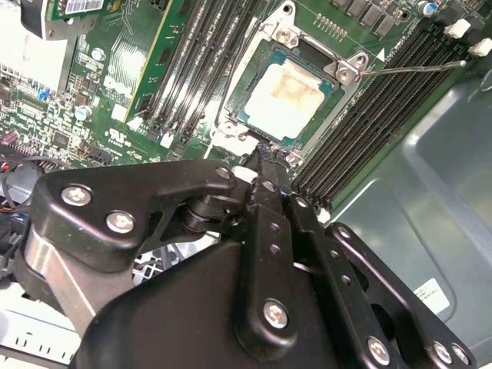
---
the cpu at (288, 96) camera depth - 200 mm
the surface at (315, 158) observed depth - 231 mm
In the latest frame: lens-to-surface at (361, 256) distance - 108 mm
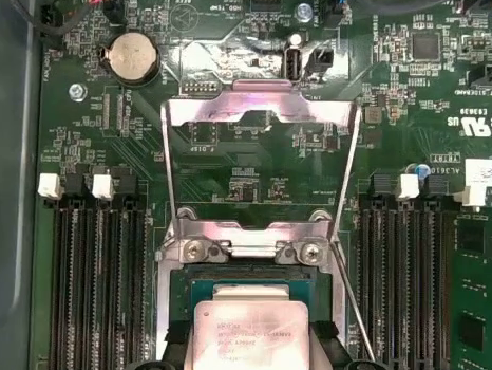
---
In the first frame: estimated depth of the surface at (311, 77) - 195 mm
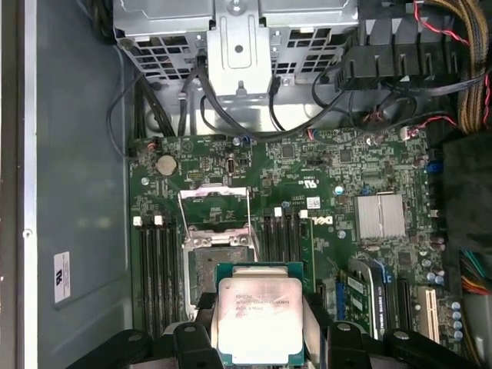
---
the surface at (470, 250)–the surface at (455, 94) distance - 138 mm
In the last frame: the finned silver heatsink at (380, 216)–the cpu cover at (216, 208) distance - 161 mm
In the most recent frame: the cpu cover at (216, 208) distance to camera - 307 mm
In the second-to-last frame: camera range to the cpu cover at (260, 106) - 172 mm
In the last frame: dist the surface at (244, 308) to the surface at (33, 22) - 191 mm
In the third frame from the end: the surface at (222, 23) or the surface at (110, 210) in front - The surface at (110, 210)
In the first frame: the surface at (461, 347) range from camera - 86 mm
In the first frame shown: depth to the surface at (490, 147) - 161 mm
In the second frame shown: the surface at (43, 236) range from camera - 167 mm
